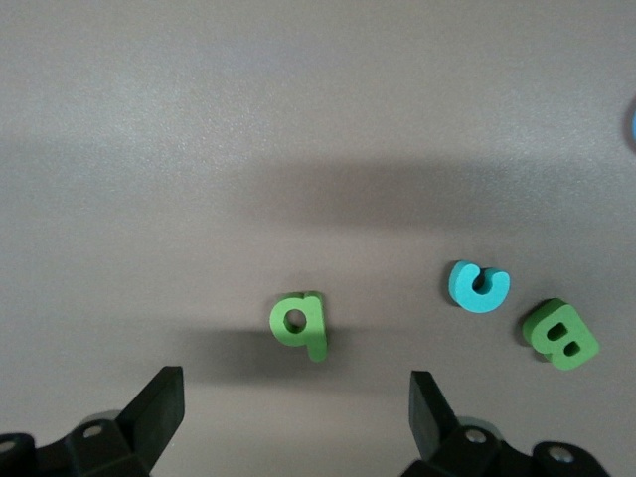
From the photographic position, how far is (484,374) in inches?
7.47

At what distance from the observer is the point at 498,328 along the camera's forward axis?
0.607ft

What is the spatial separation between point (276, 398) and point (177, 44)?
0.17 meters

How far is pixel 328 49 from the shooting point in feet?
0.52

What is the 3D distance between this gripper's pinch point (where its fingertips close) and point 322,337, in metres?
0.03

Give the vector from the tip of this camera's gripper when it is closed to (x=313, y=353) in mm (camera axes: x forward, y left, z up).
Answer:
(15, -7, 11)

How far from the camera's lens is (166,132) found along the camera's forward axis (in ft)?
0.54

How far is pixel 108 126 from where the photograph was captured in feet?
0.53

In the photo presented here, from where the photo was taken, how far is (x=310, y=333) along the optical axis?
0.18m

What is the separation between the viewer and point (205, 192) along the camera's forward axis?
16.9cm

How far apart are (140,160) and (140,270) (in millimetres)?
50

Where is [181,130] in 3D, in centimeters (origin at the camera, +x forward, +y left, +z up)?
(16.4, 6.0, 4.8)

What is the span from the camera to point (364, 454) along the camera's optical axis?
19.8 cm

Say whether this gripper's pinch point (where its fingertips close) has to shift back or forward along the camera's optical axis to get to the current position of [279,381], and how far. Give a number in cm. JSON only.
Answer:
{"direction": "forward", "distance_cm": 2.5}

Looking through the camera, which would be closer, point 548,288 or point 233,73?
point 233,73

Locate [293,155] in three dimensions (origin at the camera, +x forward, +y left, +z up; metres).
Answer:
(0.167, 0.012, 0.038)

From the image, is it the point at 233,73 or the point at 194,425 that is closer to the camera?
the point at 233,73

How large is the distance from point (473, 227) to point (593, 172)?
58 mm

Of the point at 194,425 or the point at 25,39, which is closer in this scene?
the point at 25,39

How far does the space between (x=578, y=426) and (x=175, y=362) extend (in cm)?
20.7

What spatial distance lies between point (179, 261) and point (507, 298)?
15.4 cm

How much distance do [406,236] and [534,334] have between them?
7.5cm

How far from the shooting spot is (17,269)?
0.574 ft

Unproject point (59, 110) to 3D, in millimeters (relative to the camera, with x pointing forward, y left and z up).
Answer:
(161, 111, 56)

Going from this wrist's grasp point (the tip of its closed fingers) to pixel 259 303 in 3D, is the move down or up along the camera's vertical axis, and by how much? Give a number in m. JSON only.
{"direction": "up", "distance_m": 0.034}
